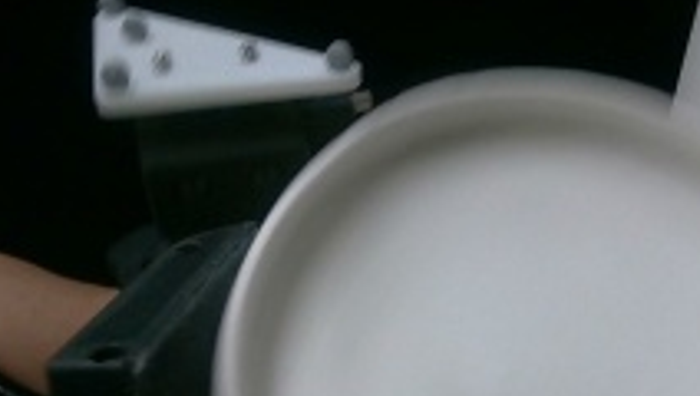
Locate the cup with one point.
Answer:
(553, 371)

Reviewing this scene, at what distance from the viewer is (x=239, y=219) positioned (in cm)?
20.5

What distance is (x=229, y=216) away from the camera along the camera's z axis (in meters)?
0.204

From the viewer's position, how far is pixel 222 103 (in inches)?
7.52

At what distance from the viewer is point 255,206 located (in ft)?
0.670
